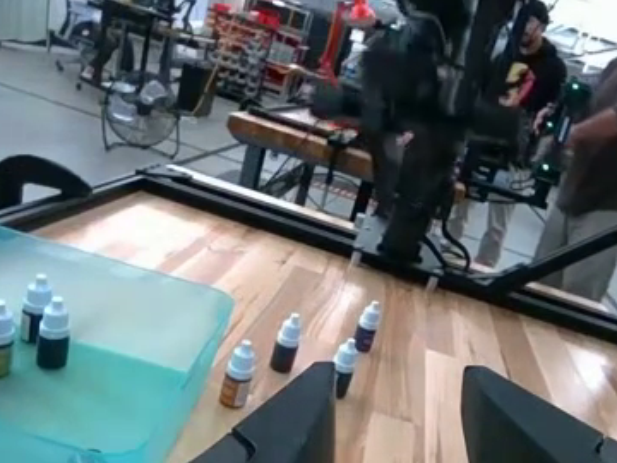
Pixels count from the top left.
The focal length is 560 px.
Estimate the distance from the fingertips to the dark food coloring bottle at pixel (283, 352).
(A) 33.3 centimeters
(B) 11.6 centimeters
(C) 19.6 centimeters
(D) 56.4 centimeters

A

